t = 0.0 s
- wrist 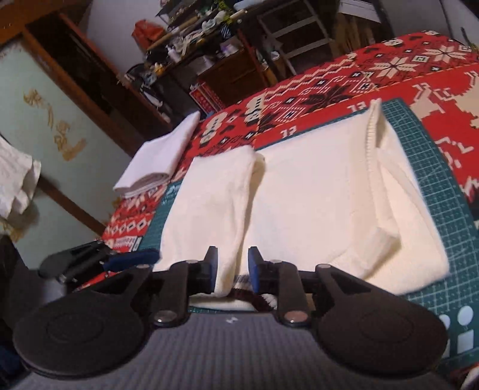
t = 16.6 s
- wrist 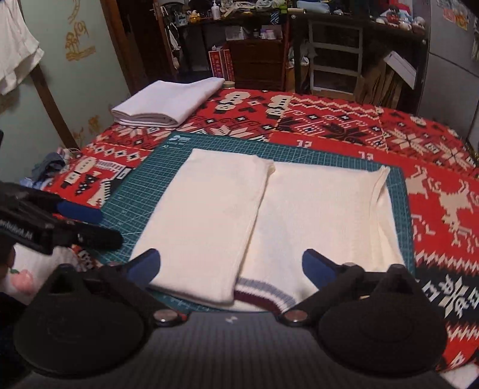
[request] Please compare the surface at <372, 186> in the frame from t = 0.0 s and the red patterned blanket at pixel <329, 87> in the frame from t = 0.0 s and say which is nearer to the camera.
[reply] surface at <372, 186> in the frame from t = 0.0 s
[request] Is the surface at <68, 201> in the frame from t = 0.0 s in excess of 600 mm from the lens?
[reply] yes
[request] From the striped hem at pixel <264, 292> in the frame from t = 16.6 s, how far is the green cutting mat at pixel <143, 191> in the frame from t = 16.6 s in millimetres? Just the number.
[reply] 242
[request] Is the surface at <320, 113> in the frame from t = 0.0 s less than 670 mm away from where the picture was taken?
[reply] yes
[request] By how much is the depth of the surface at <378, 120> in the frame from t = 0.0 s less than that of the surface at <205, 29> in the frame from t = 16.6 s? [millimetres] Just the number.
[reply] 1726
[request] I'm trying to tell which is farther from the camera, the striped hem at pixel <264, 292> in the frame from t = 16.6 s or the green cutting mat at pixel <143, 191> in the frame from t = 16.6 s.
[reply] green cutting mat
